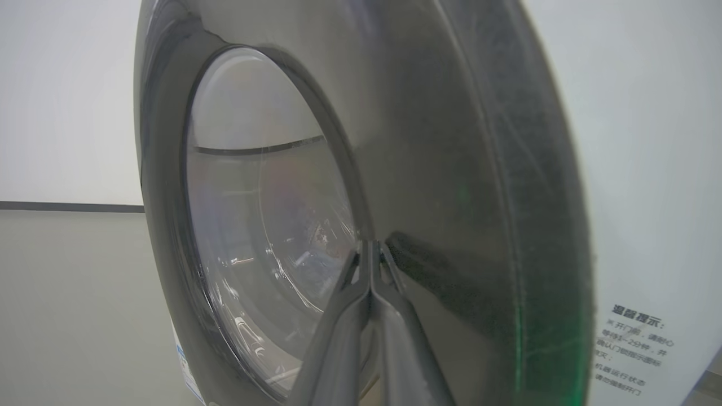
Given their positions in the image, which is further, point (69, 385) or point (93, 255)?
point (93, 255)

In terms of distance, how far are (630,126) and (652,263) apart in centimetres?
5.6

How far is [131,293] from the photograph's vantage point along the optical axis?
0.809 m

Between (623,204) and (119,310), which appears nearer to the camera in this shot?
(623,204)

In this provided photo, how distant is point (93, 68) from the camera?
0.951 m

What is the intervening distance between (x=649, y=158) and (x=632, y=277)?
4.9 centimetres

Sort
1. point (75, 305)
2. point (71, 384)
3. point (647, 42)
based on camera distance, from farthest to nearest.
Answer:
point (75, 305) → point (71, 384) → point (647, 42)

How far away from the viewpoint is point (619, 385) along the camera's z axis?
118 mm

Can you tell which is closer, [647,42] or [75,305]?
[647,42]

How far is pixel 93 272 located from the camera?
0.866m

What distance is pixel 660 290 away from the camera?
0.348 ft

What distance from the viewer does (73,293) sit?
0.771m

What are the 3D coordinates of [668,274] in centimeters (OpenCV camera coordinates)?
(12.3, 3.0, 10.4)

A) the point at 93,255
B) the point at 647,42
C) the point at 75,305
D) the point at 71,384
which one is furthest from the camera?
the point at 93,255

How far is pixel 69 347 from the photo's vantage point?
600mm

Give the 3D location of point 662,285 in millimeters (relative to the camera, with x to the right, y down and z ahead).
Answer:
(122, 34, 105)

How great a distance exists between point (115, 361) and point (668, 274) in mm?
889

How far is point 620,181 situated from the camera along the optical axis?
0.108 metres

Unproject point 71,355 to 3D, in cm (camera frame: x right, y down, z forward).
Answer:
(-65.3, 34.9, 58.0)

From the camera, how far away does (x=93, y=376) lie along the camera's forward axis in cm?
54.2

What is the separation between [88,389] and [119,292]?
356 mm

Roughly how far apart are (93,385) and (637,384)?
83.4 centimetres

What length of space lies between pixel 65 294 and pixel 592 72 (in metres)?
1.206
